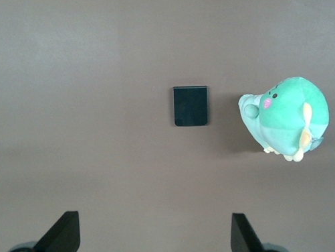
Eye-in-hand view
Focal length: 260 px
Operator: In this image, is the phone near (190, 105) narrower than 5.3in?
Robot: yes
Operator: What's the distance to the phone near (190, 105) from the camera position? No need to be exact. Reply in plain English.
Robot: It's about 22in away.
